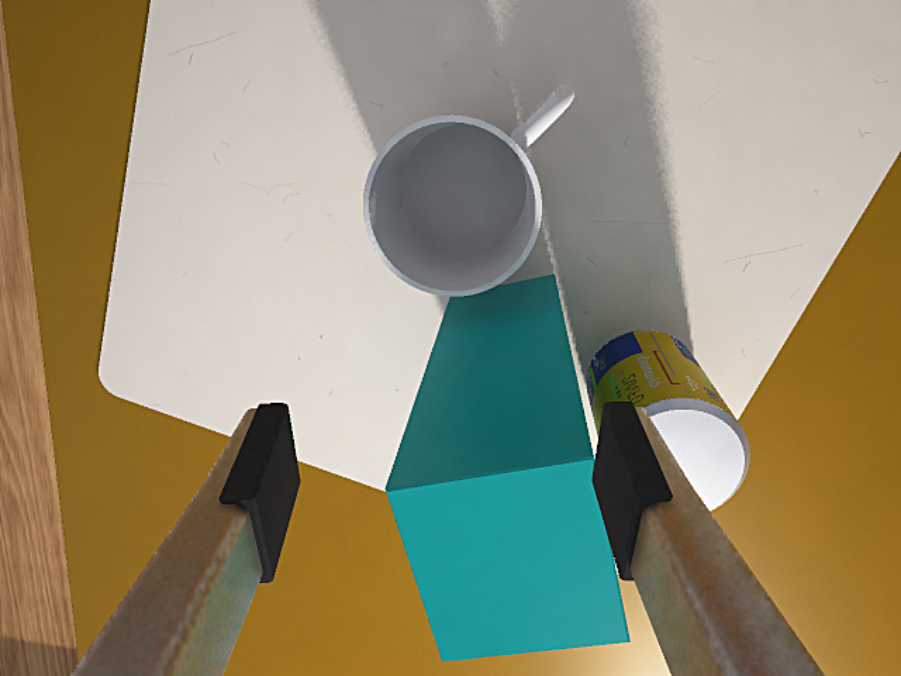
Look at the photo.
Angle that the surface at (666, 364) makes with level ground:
90 deg
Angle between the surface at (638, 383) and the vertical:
0 deg
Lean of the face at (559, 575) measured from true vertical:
90 deg
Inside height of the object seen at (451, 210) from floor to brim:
7.4 cm
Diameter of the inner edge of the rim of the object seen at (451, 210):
8.7 cm
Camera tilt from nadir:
22 deg
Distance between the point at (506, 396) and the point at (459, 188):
18.0 cm
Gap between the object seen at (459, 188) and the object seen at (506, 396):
1.9 cm
